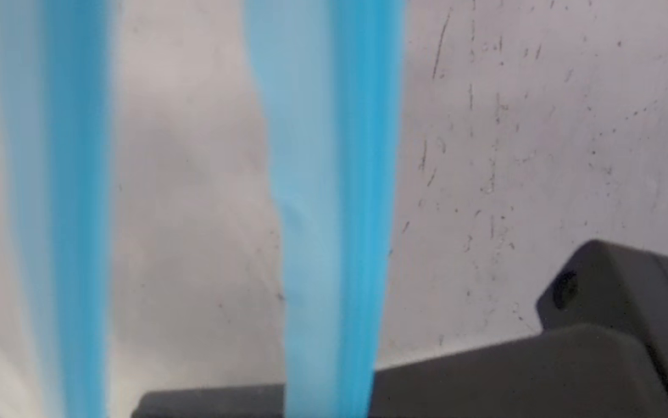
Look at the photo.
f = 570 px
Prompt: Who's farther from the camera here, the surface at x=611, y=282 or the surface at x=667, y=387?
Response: The surface at x=611, y=282

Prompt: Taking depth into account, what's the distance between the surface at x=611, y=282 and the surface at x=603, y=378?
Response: 2.5 cm

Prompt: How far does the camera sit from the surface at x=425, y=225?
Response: 20.7 cm

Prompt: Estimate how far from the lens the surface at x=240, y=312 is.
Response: 16.5 cm

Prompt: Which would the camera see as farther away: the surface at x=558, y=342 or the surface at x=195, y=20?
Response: The surface at x=195, y=20

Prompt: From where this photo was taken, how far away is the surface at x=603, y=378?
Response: 10.0 cm

